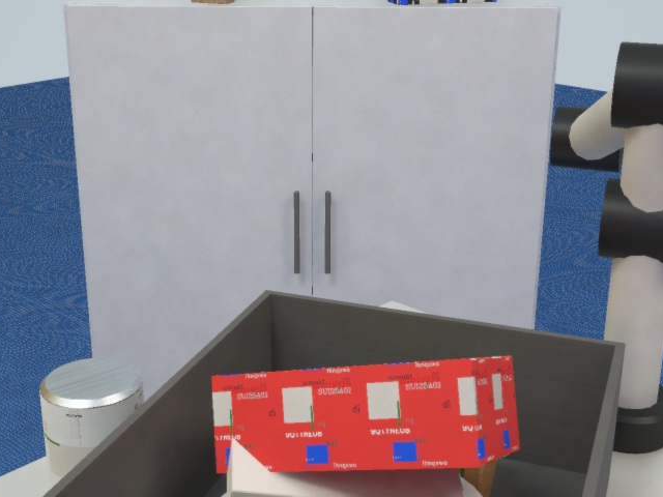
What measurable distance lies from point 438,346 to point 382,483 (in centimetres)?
19.2

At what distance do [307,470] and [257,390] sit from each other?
60 millimetres

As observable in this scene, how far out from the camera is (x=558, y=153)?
3.524ft

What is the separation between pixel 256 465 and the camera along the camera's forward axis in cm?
65.1

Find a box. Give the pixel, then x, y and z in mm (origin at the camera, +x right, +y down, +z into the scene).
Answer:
[370, 415], at (24, 102, 624)

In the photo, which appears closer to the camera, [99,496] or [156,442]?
[99,496]

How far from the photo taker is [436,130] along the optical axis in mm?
1947

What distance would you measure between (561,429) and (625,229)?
0.168 metres

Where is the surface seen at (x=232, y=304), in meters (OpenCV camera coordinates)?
(-0.200, 0.114, 2.069)

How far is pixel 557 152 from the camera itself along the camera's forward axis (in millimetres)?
1074

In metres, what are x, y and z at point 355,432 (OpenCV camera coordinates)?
(0.015, 0.113, 0.628)

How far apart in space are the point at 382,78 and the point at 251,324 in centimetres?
114.7

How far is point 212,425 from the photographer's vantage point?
0.792 meters

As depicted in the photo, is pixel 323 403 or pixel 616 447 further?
pixel 616 447

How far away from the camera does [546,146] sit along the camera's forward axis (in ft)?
6.478

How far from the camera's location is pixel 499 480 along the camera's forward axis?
817 millimetres

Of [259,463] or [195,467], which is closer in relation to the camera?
[259,463]

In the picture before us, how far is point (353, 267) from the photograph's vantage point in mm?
2043
